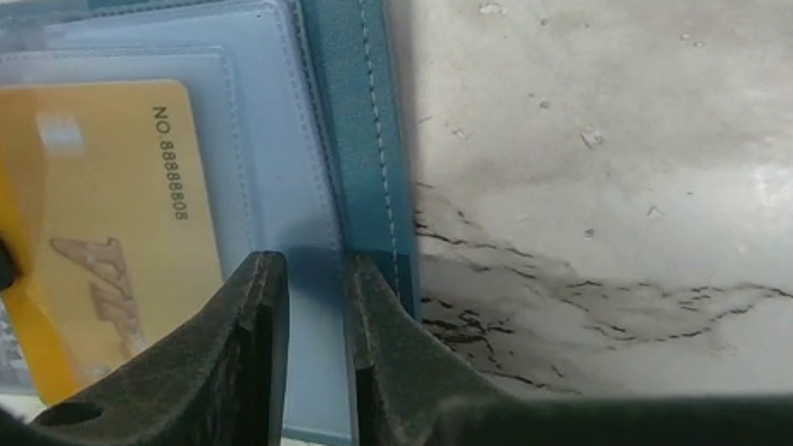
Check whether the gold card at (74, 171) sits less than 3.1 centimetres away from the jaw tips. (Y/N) N
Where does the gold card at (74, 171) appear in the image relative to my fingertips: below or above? above
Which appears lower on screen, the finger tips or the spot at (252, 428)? the spot at (252, 428)
